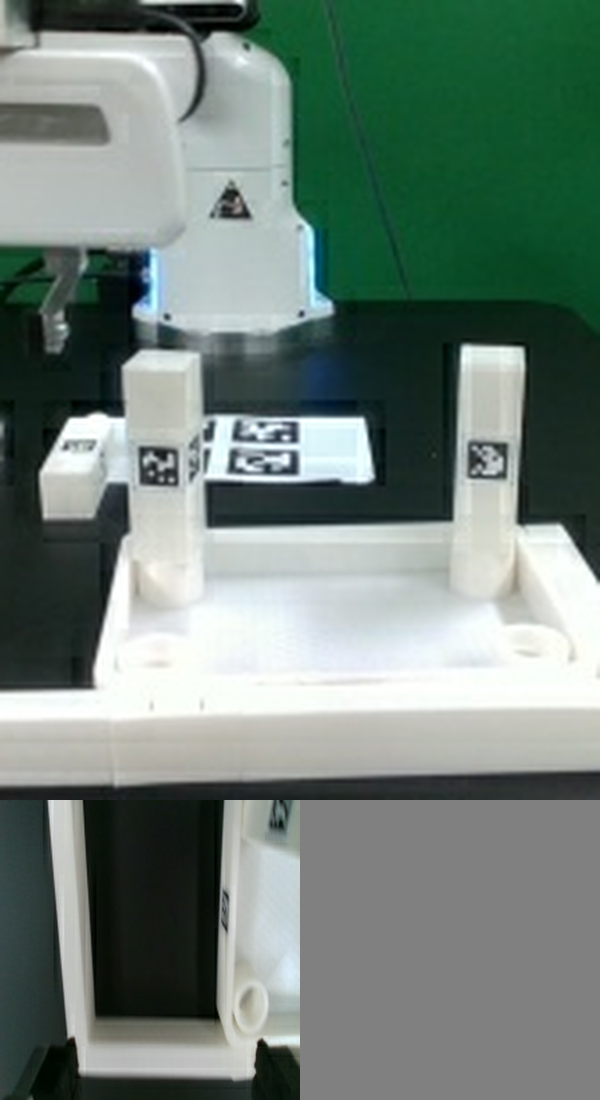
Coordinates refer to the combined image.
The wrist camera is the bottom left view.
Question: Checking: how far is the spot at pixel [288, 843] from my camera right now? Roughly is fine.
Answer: around 13 centimetres

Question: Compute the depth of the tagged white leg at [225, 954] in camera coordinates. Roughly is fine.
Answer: around 21 centimetres

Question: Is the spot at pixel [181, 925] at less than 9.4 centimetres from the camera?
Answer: no

